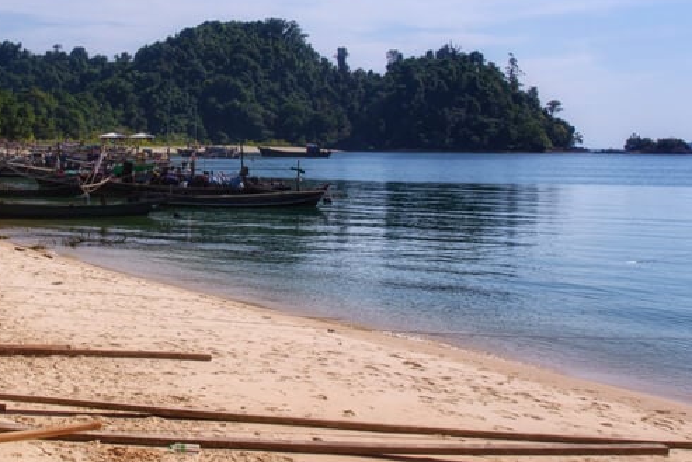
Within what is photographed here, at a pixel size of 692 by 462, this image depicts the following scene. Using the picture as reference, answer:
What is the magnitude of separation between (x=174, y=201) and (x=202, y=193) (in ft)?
3.92

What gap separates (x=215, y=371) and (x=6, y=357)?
2.02 meters

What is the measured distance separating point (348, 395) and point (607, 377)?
560 centimetres

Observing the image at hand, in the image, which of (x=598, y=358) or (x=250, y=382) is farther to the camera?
(x=598, y=358)

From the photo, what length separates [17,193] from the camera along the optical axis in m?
38.5

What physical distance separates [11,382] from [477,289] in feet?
46.3

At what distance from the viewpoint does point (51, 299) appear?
12997mm

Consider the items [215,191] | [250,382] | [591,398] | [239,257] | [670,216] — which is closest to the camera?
[250,382]

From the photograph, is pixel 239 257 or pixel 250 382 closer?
pixel 250 382

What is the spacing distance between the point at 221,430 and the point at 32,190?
119ft

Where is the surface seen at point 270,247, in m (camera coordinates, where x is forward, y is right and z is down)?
(26.87, -2.25, 0.48)

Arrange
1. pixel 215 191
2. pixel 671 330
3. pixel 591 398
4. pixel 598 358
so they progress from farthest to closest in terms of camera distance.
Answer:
pixel 215 191 > pixel 671 330 > pixel 598 358 > pixel 591 398

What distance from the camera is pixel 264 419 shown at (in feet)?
23.8

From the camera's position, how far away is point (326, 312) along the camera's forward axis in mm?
16855

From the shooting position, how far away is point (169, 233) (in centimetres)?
2966

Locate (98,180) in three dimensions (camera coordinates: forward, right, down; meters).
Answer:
(36.97, -10.11, -2.05)

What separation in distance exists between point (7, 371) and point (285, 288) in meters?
11.6

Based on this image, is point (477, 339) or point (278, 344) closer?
point (278, 344)

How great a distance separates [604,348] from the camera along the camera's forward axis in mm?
15292

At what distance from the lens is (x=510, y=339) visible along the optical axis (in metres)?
15.4

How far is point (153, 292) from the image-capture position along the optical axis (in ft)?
51.4

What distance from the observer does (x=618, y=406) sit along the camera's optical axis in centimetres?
1044

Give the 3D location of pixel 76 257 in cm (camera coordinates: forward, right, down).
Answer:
(2207, -658, 67)
